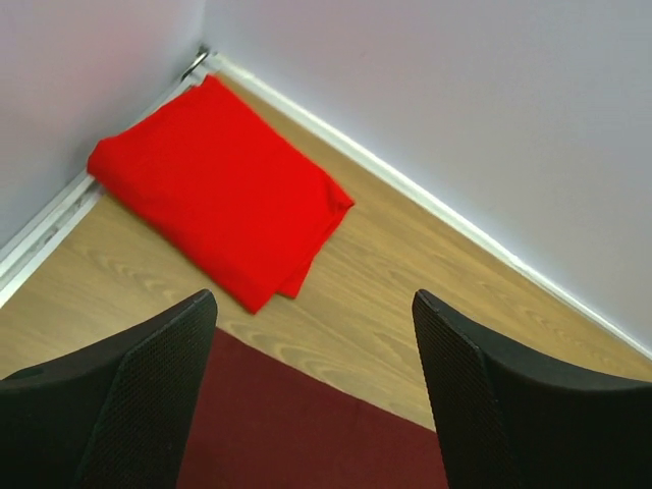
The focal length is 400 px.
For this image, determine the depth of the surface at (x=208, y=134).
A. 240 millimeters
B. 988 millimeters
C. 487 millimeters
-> C
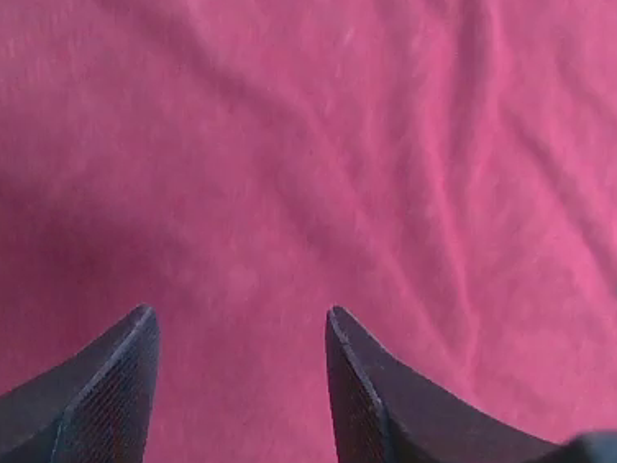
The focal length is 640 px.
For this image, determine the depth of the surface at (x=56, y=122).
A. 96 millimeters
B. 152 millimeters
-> B
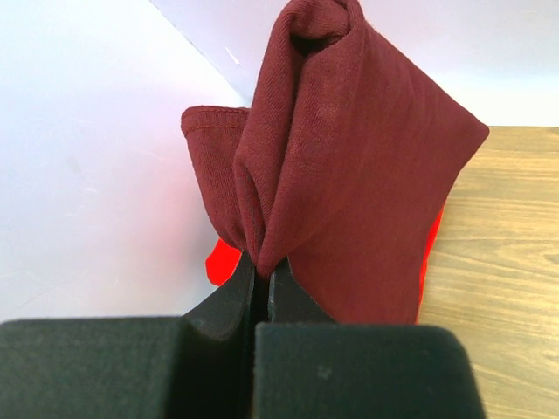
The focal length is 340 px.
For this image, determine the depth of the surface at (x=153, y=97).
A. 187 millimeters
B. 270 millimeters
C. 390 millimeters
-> C
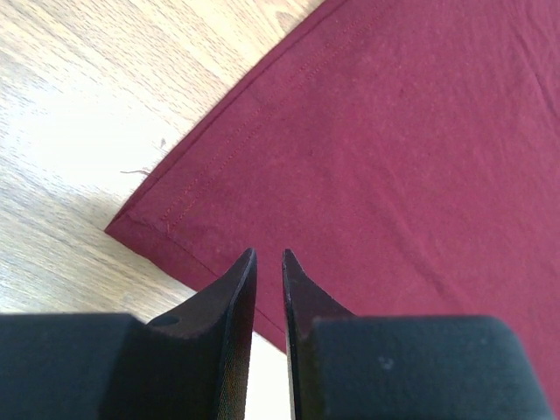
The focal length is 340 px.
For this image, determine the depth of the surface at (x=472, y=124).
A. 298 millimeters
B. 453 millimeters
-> A
